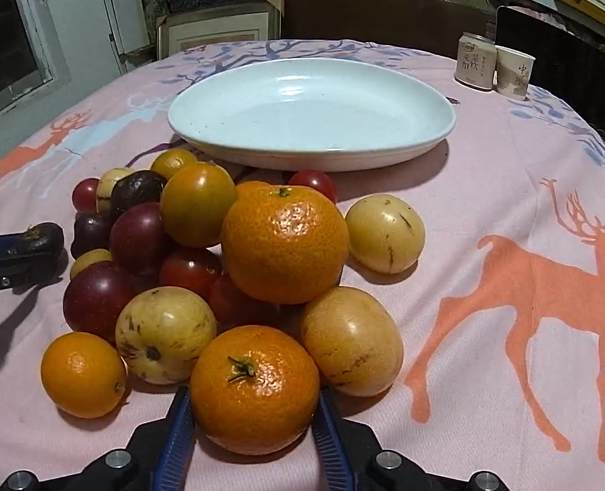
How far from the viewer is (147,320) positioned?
4.34 inches

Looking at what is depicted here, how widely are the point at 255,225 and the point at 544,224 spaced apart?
8.35 inches

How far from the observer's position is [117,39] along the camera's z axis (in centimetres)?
124.7

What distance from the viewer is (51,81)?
1062 mm

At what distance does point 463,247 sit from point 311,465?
0.464ft

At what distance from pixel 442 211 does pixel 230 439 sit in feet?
0.610

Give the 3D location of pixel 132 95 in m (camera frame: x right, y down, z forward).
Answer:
(-0.235, -0.232, 0.425)

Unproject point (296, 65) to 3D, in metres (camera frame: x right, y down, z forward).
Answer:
(-0.001, -0.222, 0.380)

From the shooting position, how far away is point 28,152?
13.45 inches

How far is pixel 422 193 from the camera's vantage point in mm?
228

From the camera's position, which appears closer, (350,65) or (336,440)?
(336,440)

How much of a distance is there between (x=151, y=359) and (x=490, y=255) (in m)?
0.176

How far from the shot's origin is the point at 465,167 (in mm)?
260

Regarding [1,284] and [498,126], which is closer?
[1,284]

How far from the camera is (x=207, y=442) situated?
10.6 centimetres

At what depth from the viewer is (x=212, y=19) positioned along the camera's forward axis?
129.5 centimetres

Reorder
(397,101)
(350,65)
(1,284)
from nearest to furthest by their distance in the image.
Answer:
(1,284), (397,101), (350,65)

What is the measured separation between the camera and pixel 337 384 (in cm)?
10.9

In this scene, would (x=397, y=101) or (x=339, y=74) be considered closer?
(x=397, y=101)

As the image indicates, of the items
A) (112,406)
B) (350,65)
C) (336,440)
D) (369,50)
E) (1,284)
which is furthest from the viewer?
(369,50)

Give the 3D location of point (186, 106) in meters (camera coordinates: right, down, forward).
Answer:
(-0.106, -0.140, 0.301)

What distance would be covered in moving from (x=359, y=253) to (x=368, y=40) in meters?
1.383

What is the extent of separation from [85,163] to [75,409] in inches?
10.96
